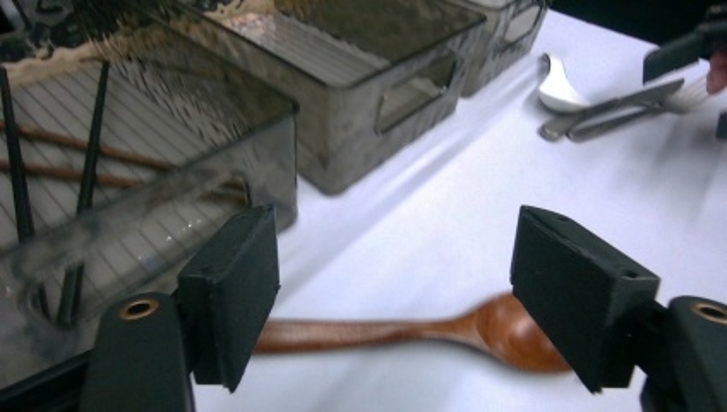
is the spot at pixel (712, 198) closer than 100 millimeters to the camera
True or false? False.
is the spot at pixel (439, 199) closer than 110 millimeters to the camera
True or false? False.
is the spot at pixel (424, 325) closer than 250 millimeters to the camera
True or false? True.
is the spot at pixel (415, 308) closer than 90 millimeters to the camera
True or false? False.
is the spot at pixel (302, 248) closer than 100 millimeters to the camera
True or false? False.
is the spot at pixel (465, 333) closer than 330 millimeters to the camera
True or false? True.
